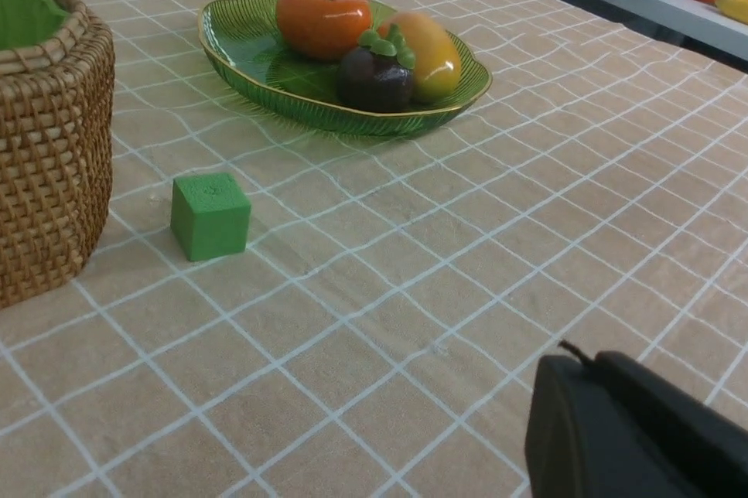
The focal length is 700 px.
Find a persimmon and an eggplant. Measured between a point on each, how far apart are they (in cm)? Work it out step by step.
Persimmon: pixel (323, 13), depth ≈ 60.2 cm
Eggplant: pixel (374, 75), depth ≈ 55.0 cm
Offset across the image ≈ 7.6 cm
Depth offset = 60.2 − 55.0 = 5.2 cm
Straight-line distance = √(offset across the image² + depth offset²) = √(7.6² + 5.2²) = 9.2 cm
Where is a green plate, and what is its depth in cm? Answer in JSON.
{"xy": [261, 67], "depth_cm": 63.2}
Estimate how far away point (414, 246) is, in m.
0.463
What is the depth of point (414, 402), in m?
0.348
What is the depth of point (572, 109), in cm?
71.2
